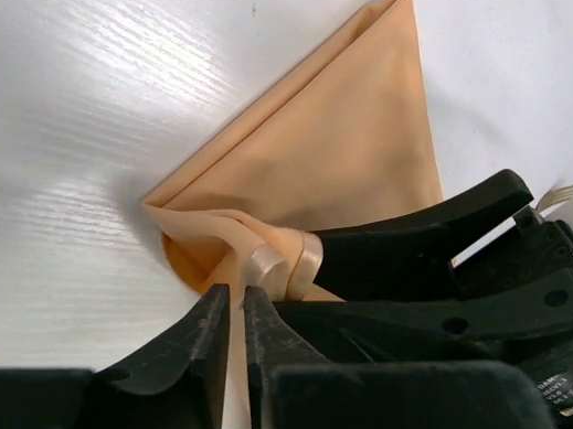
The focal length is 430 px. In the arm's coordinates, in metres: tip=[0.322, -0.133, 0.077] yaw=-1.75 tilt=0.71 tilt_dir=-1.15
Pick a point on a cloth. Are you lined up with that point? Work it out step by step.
Cloth: pixel (330, 151)
Going straight down, the gripper lands at: (163, 229)
Gap right in the image ≈ 0.107 m
Gap up in the image ≈ 0.013 m
Image right, in the arm's axes = (cos(yaw), sin(yaw)) = (cos(-1.75), sin(-1.75)) = (-0.178, -0.984)
Image up, in the arm's axes = (-sin(yaw), cos(yaw)) = (0.984, -0.178)
Move = gap right × image right + gap up × image up = 0.107 × (-0.178, -0.984) + 0.013 × (0.984, -0.178) = (-0.006, -0.108) m
Target = tip + move = (0.322, -0.133) + (-0.006, -0.108) = (0.316, -0.241) m
Distance to move = √((-0.006)² + (-0.108)²) = 0.108 m
Lined up (within 0.02 m)? 0.108 ≥ 0.02, so no
